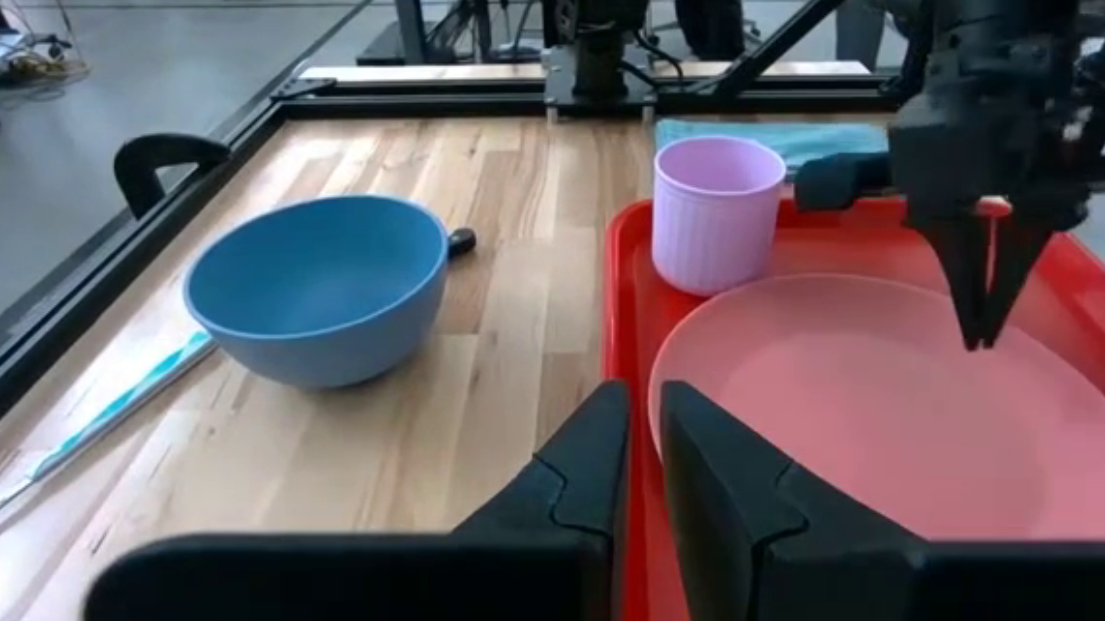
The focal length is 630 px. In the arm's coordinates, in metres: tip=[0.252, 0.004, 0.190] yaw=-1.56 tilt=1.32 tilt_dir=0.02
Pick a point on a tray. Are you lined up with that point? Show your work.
Tray: at (1078, 312)
Where the gripper would land if lowered vertically: below the image
Offset right in the image ≈ 0.313 m
Offset up in the image ≈ 0.265 m
Image right, in the arm's axes = (cos(yaw), sin(yaw)) = (cos(-1.56), sin(-1.56)) = (0.011, -1.000)
Image up, in the arm's axes = (-sin(yaw), cos(yaw)) = (1.000, 0.011)
Move = offset right × image right + offset up × image up = 0.313 × (0.011, -1.000) + 0.265 × (1.000, 0.011) = (0.268, -0.310) m
New position = tip + move = (0.252, 0.004) + (0.268, -0.310) = (0.520, -0.306) m
Distance to move = √(0.268² + (-0.310)²) = 0.410 m
Lined up (within 0.02 m)? 0.410 ≥ 0.02, so no
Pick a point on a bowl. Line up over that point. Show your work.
Bowl: at (316, 283)
Where the gripper would land if lowered vertically: below the image
Offset right in the image ≈ -0.210 m
Offset up in the image ≈ 0.287 m
Image right, in the arm's axes = (cos(yaw), sin(yaw)) = (cos(-1.56), sin(-1.56)) = (0.011, -1.000)
Image up, in the arm's axes = (-sin(yaw), cos(yaw)) = (1.000, 0.011)
Move = offset right × image right + offset up × image up = -0.210 × (0.011, -1.000) + 0.287 × (1.000, 0.011) = (0.285, 0.213) m
New position = tip + move = (0.252, 0.004) + (0.285, 0.213) = (0.537, 0.217) m
Distance to move = √(0.285² + 0.213²) = 0.356 m
Lined up to begin with (within 0.02 m)? 0.356 ≥ 0.02, so no
